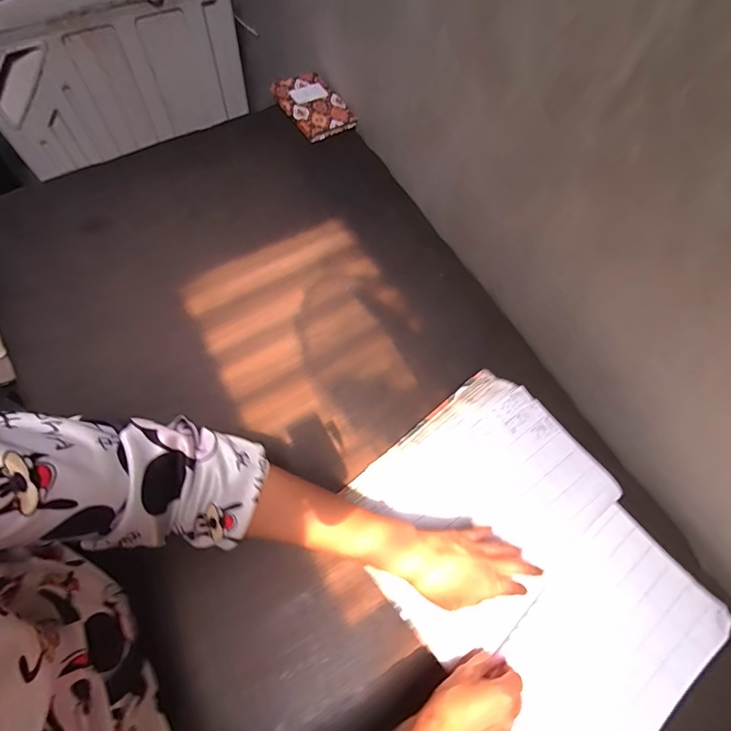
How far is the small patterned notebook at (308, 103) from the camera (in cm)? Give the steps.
Endpoints: (272, 84), (356, 124)
Physical span ≈ 17.8 cm
Span in the image = √((356 − 272)² + (124 − 84)²) = 93 px
Focal length ≈ 430 px
Distance from the camera = focal length × physical span / span in the image = 430 × 17.8 / 93 = 82.3 cm
